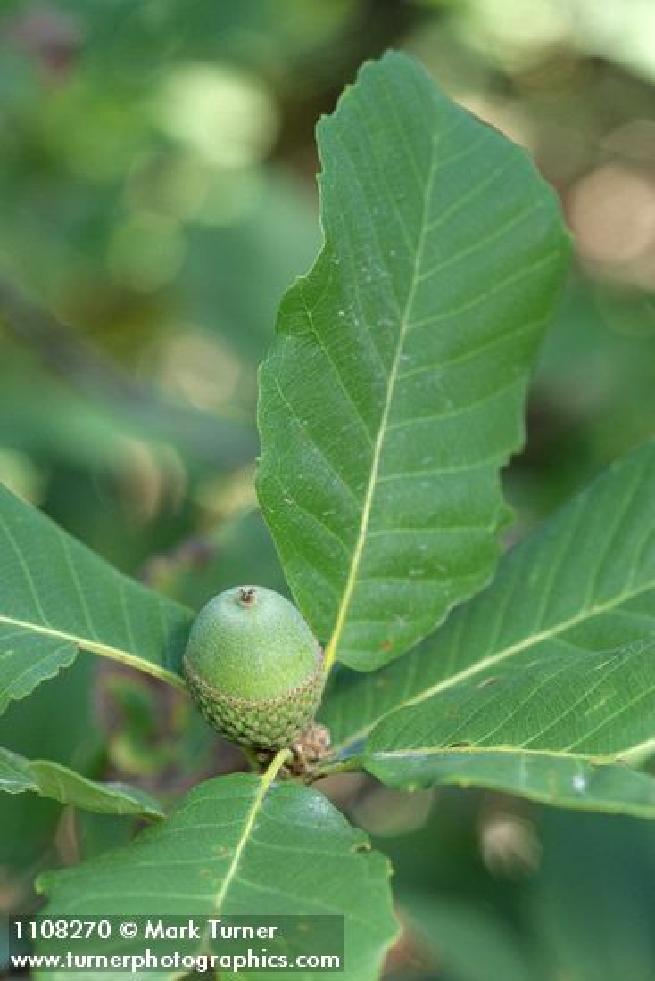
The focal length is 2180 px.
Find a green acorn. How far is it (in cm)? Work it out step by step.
Position in the image: (254, 667)
Endpoints: (231, 589), (277, 746)
Size in pixels = sqrt((277 - 231)^2 + (746 - 589)^2) = 164 px
Actual size ≈ 2.2 cm
Distance = focal length * actual size / size in pixels = 2180 * 2.2 / 164 = 29.2 cm
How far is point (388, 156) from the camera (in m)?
0.32
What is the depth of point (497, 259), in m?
0.33
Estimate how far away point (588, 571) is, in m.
0.34
